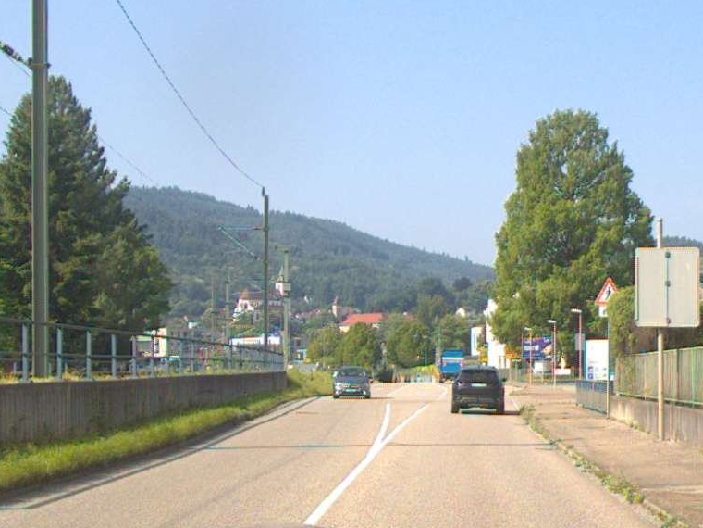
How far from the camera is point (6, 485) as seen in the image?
17.6 metres

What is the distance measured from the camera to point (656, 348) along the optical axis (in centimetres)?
3582

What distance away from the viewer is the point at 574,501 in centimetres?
1816

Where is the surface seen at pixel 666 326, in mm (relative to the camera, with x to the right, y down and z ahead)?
(6298, 1169, 29472)

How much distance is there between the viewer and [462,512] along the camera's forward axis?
1656 cm

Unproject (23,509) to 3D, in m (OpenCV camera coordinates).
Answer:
(-3.65, 2.61, 16.93)

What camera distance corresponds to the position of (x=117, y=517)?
52.8 feet

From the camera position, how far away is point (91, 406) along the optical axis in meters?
29.1

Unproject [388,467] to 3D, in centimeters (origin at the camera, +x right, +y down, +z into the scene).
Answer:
(58, 312, 2398)

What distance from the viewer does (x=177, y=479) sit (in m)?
21.5

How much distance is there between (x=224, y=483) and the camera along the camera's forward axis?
822 inches

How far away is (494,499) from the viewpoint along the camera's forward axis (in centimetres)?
1822

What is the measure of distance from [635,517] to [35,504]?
696 centimetres
